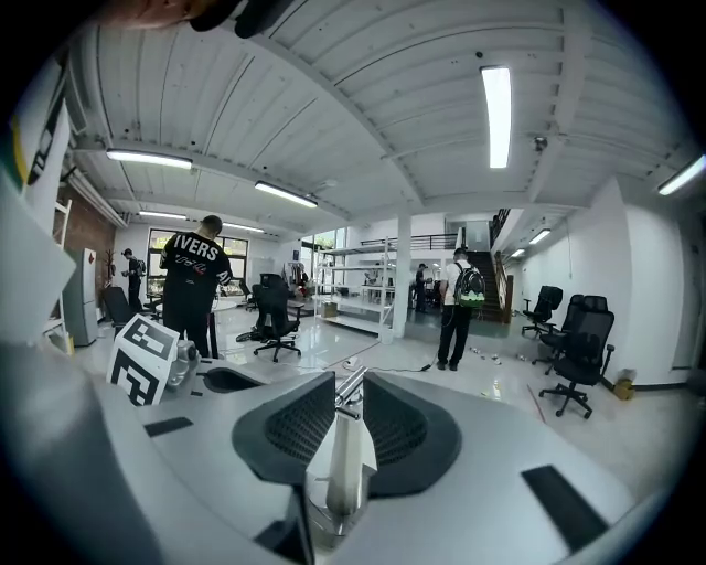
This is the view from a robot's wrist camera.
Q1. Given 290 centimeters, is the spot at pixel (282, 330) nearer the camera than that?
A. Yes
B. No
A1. A

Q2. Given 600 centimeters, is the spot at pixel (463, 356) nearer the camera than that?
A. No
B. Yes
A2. B

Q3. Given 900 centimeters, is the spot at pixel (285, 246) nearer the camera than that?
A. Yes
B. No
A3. A

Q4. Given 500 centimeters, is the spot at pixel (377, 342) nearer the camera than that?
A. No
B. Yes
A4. B

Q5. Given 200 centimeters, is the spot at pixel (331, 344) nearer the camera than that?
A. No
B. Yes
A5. A

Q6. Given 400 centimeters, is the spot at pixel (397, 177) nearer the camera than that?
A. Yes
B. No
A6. A

